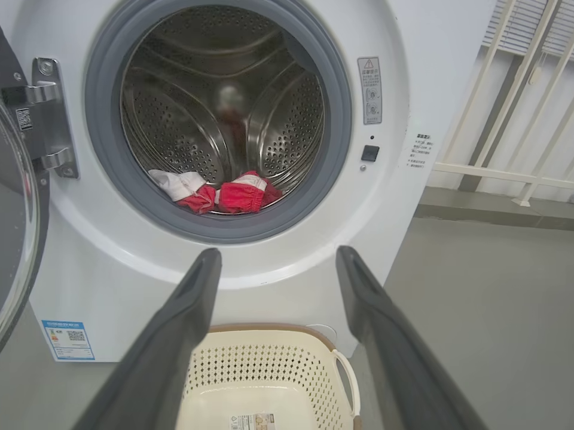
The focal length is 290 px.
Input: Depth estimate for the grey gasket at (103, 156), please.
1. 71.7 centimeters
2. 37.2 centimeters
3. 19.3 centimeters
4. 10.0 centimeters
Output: 2.
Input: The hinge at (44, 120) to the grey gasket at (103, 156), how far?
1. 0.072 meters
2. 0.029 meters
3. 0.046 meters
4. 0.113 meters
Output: 1.
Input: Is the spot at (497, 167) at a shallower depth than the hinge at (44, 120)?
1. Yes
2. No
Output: 2.
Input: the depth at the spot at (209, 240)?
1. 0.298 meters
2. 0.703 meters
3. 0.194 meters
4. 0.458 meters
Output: 4.
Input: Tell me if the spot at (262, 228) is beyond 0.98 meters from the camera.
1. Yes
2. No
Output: 2.
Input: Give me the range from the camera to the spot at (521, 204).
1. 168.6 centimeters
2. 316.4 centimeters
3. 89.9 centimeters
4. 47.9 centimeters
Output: 1.
